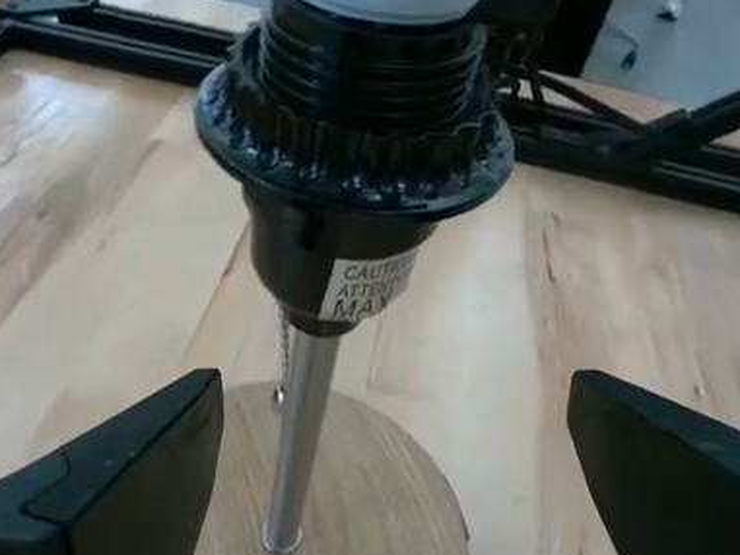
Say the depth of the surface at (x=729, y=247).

18.8 in

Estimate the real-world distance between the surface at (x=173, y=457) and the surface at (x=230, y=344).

9.8 in

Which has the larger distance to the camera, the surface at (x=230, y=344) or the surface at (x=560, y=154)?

the surface at (x=560, y=154)

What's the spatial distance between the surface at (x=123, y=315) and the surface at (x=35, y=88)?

9.8 in

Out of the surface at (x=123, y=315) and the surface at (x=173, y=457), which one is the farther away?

the surface at (x=123, y=315)

